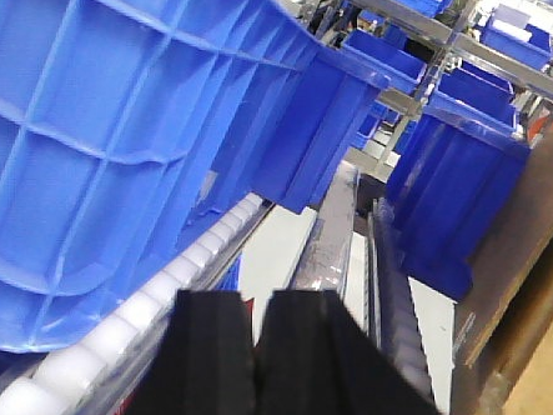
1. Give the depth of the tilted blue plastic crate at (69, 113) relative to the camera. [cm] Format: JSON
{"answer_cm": 20.3}
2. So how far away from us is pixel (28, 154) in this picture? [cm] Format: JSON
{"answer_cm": 20.6}
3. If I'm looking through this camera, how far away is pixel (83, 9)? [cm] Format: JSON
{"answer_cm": 19.1}
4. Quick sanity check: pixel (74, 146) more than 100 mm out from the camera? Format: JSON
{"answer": true}
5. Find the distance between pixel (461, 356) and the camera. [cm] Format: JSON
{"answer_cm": 39.5}
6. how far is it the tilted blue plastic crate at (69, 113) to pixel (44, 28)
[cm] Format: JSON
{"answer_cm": 2.8}
